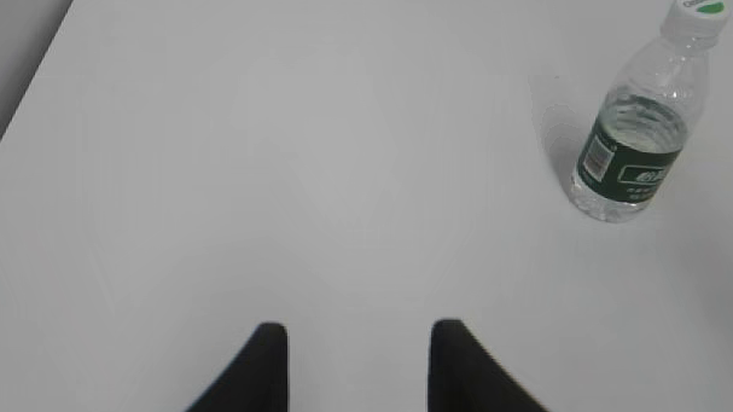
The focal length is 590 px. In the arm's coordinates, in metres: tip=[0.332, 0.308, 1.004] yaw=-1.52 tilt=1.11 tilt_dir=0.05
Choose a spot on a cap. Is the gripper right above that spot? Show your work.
Cap: pixel (698, 11)
Spot straight below the gripper: below the picture
Error right in the picture: about 0.201 m
Error up in the picture: about 0.259 m
Picture right, in the arm's axes = (cos(yaw), sin(yaw)) = (cos(-1.52), sin(-1.52)) = (0.051, -0.999)
Picture up, in the arm's axes = (-sin(yaw), cos(yaw)) = (0.999, 0.051)
Move = error right * picture right + error up * picture up = 0.201 * (0.051, -0.999) + 0.259 * (0.999, 0.051) = (0.269, -0.188) m
New position = tip + move = (0.332, 0.308) + (0.269, -0.188) = (0.601, 0.120) m
Distance to move = sqrt(0.269^2 + (-0.188)^2) = 0.328 m
Lined up (within 0.02 m)? 0.328 >= 0.02, so no
